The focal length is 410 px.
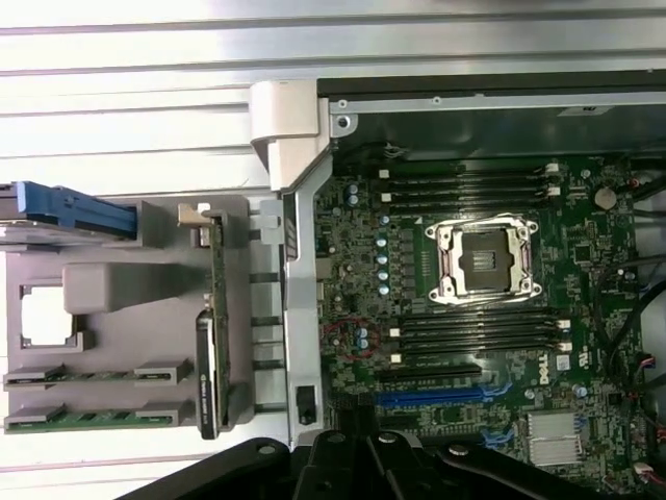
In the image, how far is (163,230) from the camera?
1.214 feet

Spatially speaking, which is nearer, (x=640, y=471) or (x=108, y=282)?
(x=108, y=282)

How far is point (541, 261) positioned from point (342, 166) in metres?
0.20

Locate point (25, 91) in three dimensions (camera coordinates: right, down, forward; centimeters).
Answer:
(-28.7, -15.3, 37.9)

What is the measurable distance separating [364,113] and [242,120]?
0.656 ft

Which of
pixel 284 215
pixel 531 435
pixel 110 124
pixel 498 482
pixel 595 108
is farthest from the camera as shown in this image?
pixel 110 124

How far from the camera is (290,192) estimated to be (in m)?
0.23

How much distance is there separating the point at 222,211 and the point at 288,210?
0.403 feet

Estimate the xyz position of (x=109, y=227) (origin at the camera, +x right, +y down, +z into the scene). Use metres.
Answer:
(-0.166, -0.020, 0.303)

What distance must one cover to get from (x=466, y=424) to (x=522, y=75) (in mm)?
284

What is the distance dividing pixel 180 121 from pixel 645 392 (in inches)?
19.30

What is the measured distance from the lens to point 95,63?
38.1cm

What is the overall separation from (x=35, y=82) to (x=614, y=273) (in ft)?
1.83

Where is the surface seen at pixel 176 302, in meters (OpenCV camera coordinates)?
(-0.140, 0.043, 0.368)

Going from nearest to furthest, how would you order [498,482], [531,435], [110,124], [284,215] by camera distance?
[498,482] < [284,215] < [531,435] < [110,124]

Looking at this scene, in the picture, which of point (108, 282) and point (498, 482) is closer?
point (498, 482)

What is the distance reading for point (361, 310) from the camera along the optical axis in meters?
0.36

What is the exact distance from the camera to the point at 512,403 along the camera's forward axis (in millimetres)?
360

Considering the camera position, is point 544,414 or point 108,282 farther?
point 544,414

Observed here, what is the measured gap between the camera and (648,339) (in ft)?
1.23

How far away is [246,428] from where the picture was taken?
1.216 ft

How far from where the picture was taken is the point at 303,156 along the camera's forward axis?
0.21m

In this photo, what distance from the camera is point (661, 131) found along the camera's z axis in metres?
0.29
